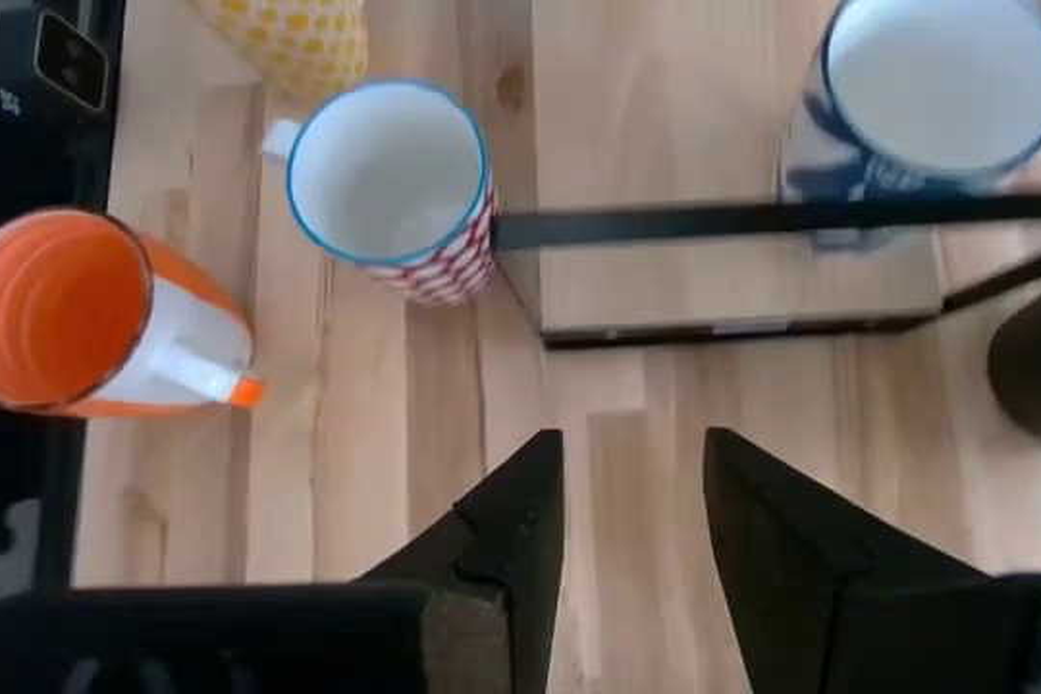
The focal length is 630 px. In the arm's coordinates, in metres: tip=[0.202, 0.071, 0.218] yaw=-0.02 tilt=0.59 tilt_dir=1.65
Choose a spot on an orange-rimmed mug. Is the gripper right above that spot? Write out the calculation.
Orange-rimmed mug: at (101, 334)
Going straight down, the gripper lands at: (627, 480)
Offset right in the image ≈ -0.266 m
Offset up in the image ≈ 0.071 m
Image right, in the arm's axes = (cos(yaw), sin(yaw)) = (cos(-0.02), sin(-0.02)) = (1.000, -0.020)
Image up, in the arm's axes = (-sin(yaw), cos(yaw)) = (0.020, 1.000)
Move = offset right × image right + offset up × image up = -0.266 × (1.000, -0.020) + 0.071 × (0.020, 1.000) = (-0.265, 0.076) m
Target = tip + move = (0.202, 0.071) + (-0.265, 0.076) = (-0.063, 0.147) m
Distance to move = √((-0.265)² + 0.076²) = 0.276 m
Lined up (within 0.02 m)? 0.276 ≥ 0.02, so no
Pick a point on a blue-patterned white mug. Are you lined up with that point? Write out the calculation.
Blue-patterned white mug: at (932, 103)
Going straight down, the gripper lands at: (627, 480)
Offset right in the image ≈ 0.113 m
Offset up in the image ≈ 0.134 m
Image right, in the arm's axes = (cos(yaw), sin(yaw)) = (cos(-0.02), sin(-0.02)) = (1.000, -0.020)
Image up, in the arm's axes = (-sin(yaw), cos(yaw)) = (0.020, 1.000)
Move = offset right × image right + offset up × image up = 0.113 × (1.000, -0.020) + 0.134 × (0.020, 1.000) = (0.116, 0.132) m
Target = tip + move = (0.202, 0.071) + (0.116, 0.132) = (0.318, 0.203) m
Distance to move = √(0.116² + 0.132²) = 0.176 m
Lined up (within 0.02 m)? 0.176 ≥ 0.02, so no
